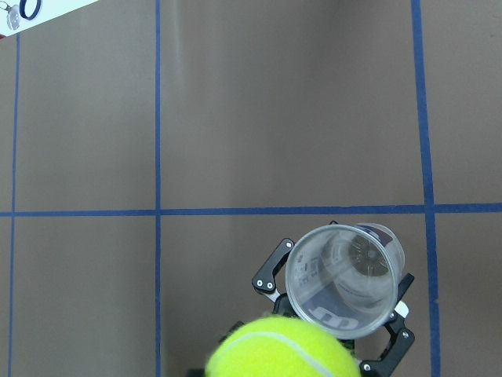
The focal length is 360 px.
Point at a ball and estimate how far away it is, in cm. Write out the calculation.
Pixel: (272, 345)
Endpoints: (219, 346), (343, 346)
Apparent span = 343 − 219 = 124 px
Physical span ≈ 6.1 cm
Distance = focal length × physical span / apparent span = 360 × 6.1 / 124 = 17.7 cm
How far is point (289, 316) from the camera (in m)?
0.289
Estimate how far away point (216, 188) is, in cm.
54.2
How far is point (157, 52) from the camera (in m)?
0.607
